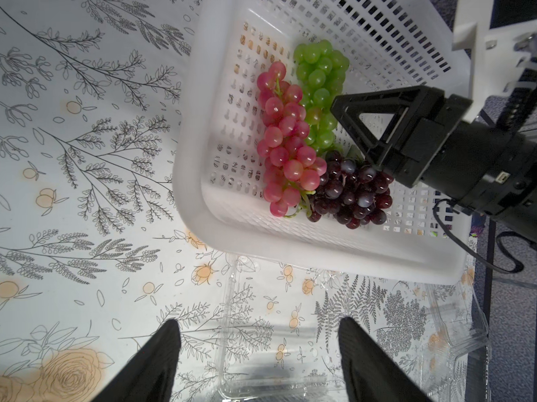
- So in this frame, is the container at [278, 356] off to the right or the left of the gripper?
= right
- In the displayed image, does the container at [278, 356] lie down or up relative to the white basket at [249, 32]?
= down
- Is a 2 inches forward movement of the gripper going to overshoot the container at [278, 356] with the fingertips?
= Nope.
